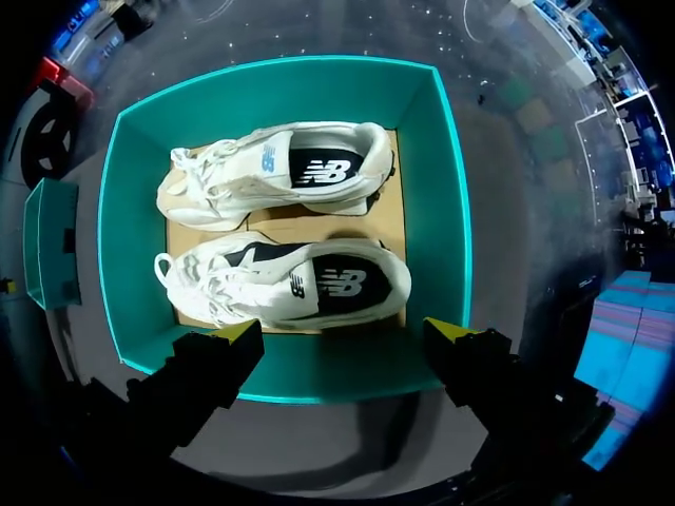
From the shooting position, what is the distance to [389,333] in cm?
27.6

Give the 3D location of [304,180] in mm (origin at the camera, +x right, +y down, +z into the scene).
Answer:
(-42, -69, 239)

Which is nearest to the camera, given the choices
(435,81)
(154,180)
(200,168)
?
(435,81)

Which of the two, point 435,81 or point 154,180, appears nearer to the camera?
point 435,81

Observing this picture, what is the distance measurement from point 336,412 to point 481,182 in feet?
1.491

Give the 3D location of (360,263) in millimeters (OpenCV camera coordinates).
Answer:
(19, 21, 238)

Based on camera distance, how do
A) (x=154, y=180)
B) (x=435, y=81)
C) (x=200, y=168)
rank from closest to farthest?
1. (x=435, y=81)
2. (x=200, y=168)
3. (x=154, y=180)

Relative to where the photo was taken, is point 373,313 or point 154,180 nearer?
point 373,313

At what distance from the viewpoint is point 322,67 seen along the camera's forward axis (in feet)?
0.528

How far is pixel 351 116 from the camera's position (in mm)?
250

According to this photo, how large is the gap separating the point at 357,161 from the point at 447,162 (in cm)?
10.5

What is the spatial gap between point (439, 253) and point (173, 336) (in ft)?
1.145

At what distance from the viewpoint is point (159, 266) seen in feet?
0.785

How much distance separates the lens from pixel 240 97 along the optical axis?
18.5cm

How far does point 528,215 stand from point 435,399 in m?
0.393

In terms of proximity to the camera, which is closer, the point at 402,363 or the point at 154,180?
the point at 402,363

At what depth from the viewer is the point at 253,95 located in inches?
7.35

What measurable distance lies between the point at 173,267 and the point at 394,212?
0.294m

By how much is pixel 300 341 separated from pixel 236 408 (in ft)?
0.700

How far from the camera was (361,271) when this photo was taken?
0.778 ft

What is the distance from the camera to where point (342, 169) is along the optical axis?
241mm

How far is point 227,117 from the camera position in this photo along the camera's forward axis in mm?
215

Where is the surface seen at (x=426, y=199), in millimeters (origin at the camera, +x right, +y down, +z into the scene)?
(90, -46, 223)
